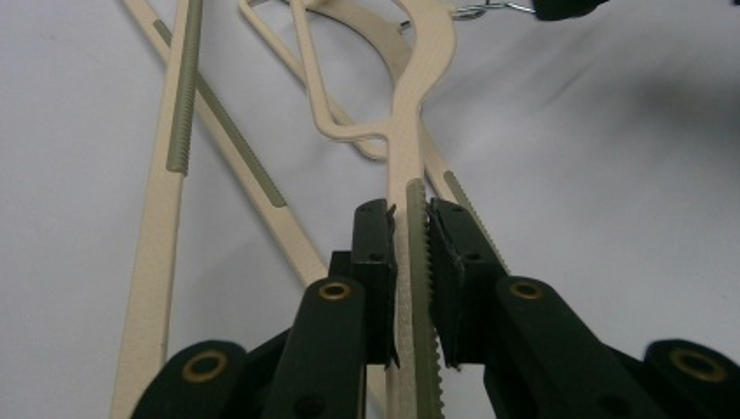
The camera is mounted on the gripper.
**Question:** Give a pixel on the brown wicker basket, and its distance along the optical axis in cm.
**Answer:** I can't tell, because I don't see any brown wicker basket.

